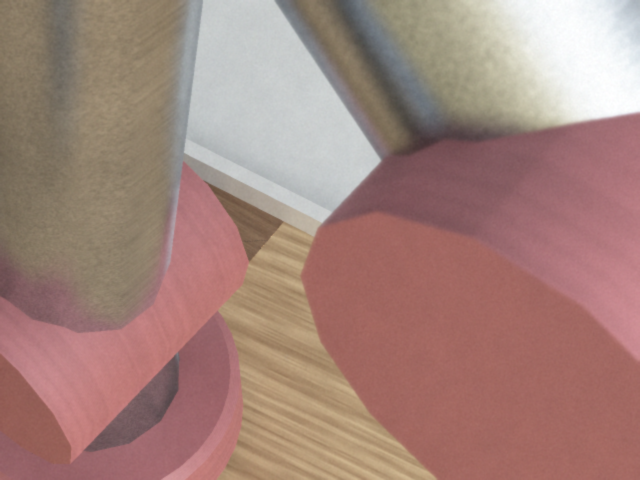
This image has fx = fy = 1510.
Query: How far is the surface at column 99, row 236 to the surface at column 184, row 38 in mm? Digits only.
Result: 92
Query: What's the depth to the surface at column 99, row 236 in mm? Digits only.
Result: 471
Query: What depth does the camera see the surface at column 184, row 38 at in mm? Digits only.
Result: 403
Query: The surface at column 270, row 114 vs the surface at column 578, row 161: is the first one farther from the camera? Reply YES or NO.
Result: YES
